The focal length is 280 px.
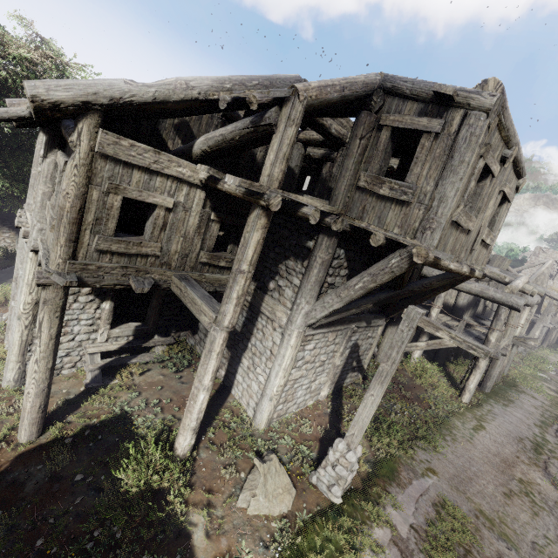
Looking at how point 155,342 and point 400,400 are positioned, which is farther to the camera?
point 400,400

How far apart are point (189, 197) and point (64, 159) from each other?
2.44 meters

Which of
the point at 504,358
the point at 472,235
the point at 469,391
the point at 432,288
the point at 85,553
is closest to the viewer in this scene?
the point at 85,553

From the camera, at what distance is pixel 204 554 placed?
505 cm

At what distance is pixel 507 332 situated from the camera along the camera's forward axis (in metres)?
13.0

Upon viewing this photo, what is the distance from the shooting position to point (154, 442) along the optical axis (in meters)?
6.79

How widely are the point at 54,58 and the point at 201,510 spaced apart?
14.2 m

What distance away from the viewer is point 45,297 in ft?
18.6

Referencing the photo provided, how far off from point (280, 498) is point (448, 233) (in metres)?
6.66

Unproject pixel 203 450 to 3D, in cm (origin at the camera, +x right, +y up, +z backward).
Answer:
(-187, -425, -692)

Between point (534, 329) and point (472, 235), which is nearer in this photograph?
point (472, 235)

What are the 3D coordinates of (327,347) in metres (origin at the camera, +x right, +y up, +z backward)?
(1.49, -2.11, -8.61)

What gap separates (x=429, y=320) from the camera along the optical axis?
5.47 metres

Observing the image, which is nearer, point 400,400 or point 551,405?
point 400,400

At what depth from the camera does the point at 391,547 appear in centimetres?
561

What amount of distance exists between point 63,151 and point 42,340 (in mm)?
4341

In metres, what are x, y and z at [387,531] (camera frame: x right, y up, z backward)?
(2.29, -5.33, -5.89)

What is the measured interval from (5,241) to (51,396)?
669 inches

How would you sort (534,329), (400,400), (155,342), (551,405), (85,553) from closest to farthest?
(85,553)
(155,342)
(400,400)
(551,405)
(534,329)

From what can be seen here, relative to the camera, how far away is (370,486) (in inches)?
270

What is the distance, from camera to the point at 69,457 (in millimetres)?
6156

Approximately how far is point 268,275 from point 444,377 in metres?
11.3

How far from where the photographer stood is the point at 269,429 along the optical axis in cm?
795
